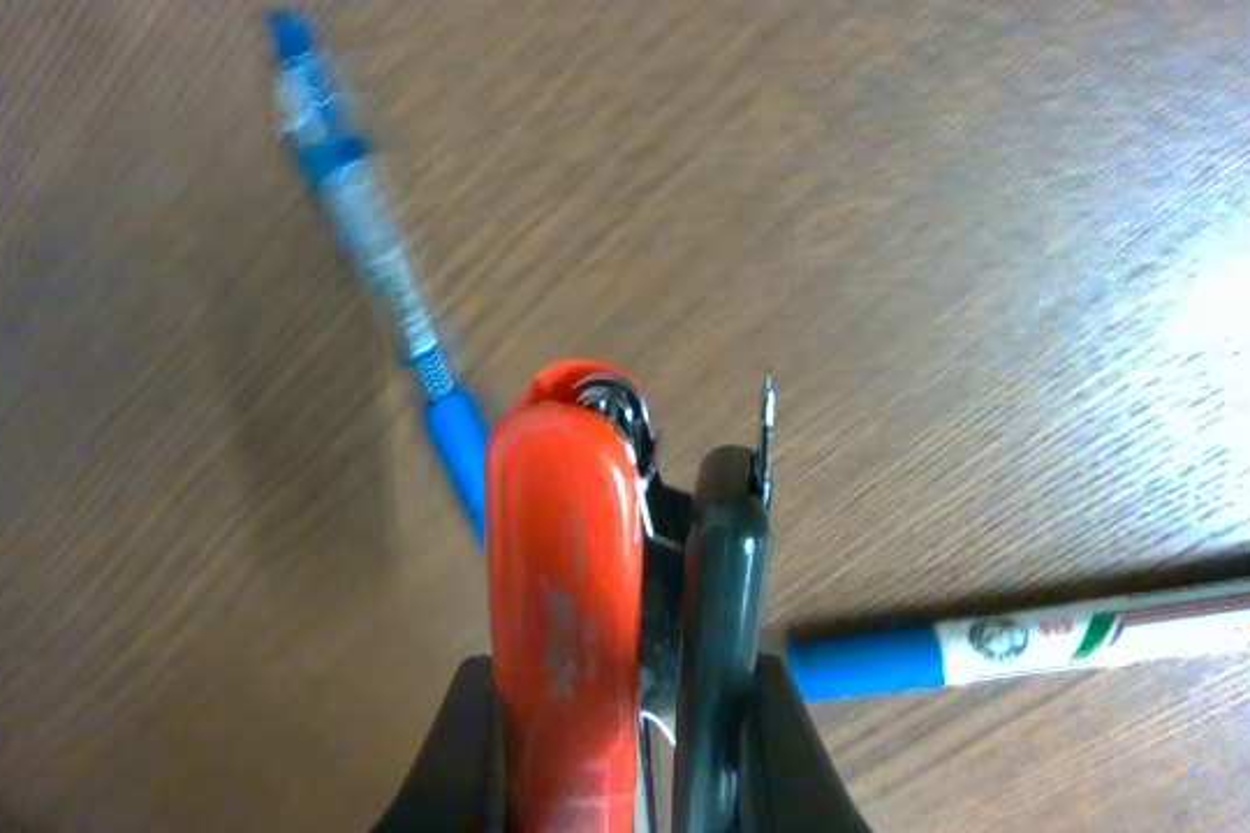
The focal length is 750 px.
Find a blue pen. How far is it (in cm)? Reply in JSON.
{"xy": [1221, 616], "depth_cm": 17.1}
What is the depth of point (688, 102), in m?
0.159
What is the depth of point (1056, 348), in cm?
16.8
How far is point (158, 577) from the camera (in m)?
0.221
